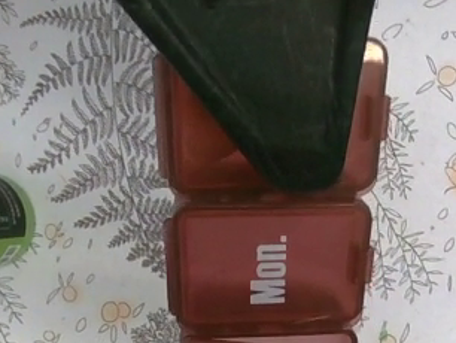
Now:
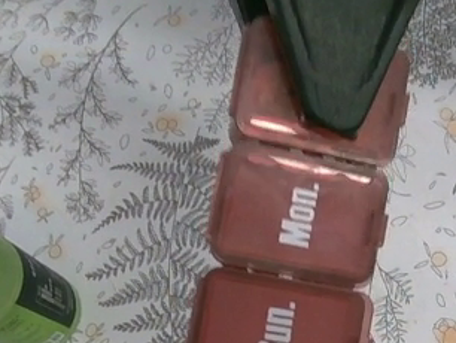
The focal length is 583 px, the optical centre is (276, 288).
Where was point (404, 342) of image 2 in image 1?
[411, 190]
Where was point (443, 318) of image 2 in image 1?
out of view
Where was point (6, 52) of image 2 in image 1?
out of view
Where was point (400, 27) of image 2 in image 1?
moved
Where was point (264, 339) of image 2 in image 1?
moved
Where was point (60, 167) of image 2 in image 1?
out of view
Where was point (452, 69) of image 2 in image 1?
out of view
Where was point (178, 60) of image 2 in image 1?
out of view
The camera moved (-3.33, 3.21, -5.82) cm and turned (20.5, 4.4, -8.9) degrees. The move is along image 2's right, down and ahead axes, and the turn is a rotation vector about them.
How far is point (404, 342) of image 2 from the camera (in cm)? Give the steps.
Same point in image 1: (411, 190)
Lens distortion: small
Corrected for the turn = (411, 190) rotated by (-20.5, -4.4, 8.9) degrees = (363, 419)
Shift in y = 419 − 342 = 77 px
Pixels from centre = 419 − 288 = 131 px
Depth = (focal length × move down − pixels from centre × move ahead) ÷ shift = (583 × 3.21 − 131 × (-5.82)) ÷ 77 = (1871.43 − (-762.42)) ÷ 77 = 2633.85 ÷ 77 = 34.2 cm
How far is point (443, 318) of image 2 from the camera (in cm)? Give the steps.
Same point in image 1: out of view, so can't triangulate
Depth by eye ≈ 34.7 cm
